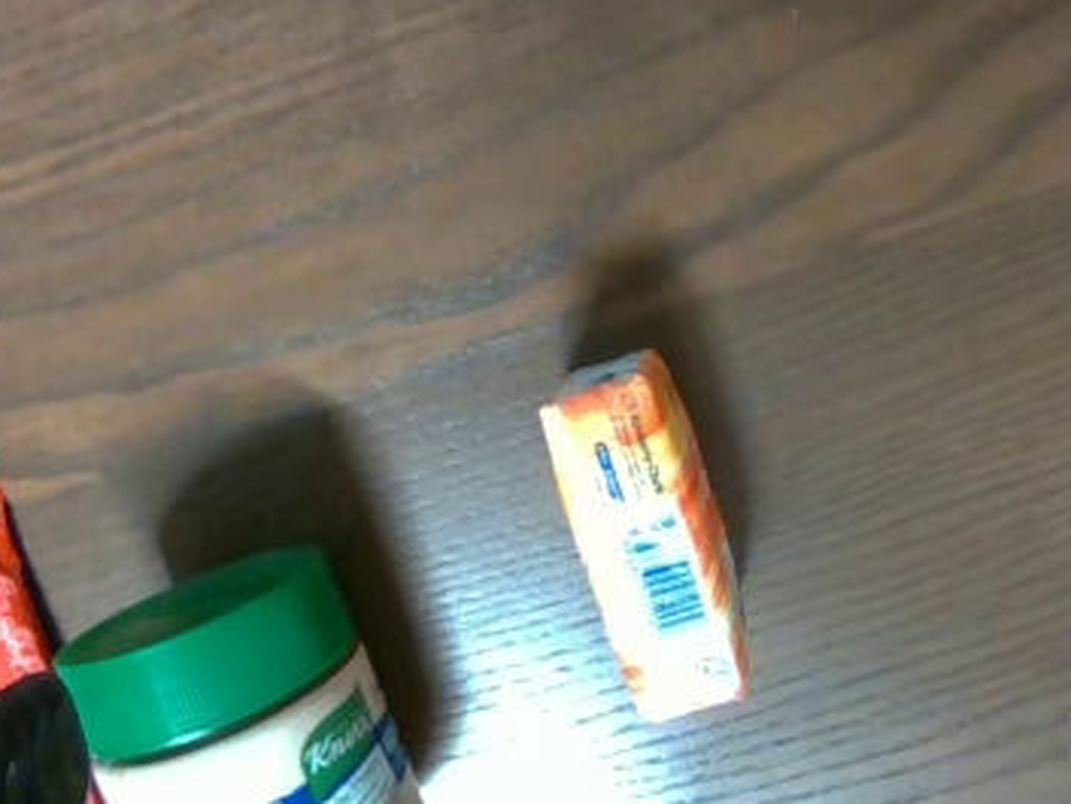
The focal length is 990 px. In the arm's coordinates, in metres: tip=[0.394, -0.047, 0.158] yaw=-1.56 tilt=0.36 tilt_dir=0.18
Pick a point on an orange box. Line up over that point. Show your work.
Orange box: pixel (629, 465)
Where the gripper would land: (590, 506)
Gap right in the image ≈ 0.008 m
Gap up in the image ≈ 0.010 m
Image right, in the arm's axes = (cos(yaw), sin(yaw)) = (cos(-1.56), sin(-1.56)) = (0.011, -1.000)
Image up, in the arm's axes = (-sin(yaw), cos(yaw)) = (1.000, 0.011)
Move = gap right · image right + gap up · image up = 0.008 · (0.011, -1.000) + 0.010 · (1.000, 0.011) = (0.010, -0.008) m
New position = tip + move = (0.394, -0.047) + (0.010, -0.008) = (0.404, -0.055) m
Length of the move = √(0.010² + (-0.008)²) = 0.013 m
Already lined up (within 0.02 m)? 0.013 < 0.02, so yes
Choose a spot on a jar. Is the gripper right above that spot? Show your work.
Jar: pixel (250, 763)
Where the gripper would land: (590, 506)
Gap right in the image ≈ -0.072 m
Gap up in the image ≈ -0.055 m
Image right, in the arm's axes = (cos(yaw), sin(yaw)) = (cos(-1.56), sin(-1.56)) = (0.011, -1.000)
Image up, in the arm's axes = (-sin(yaw), cos(yaw)) = (1.000, 0.011)
Move = gap right · image right + gap up · image up = -0.072 · (0.011, -1.000) + (-0.055) · (1.000, 0.011) = (-0.056, 0.071) m
New position = tip + move = (0.394, -0.047) + (-0.056, 0.071) = (0.338, 0.024) m
Length of the move = √((-0.056)² + 0.071²) = 0.090 m
Lined up (within 0.02 m)? 0.090 ≥ 0.02, so no
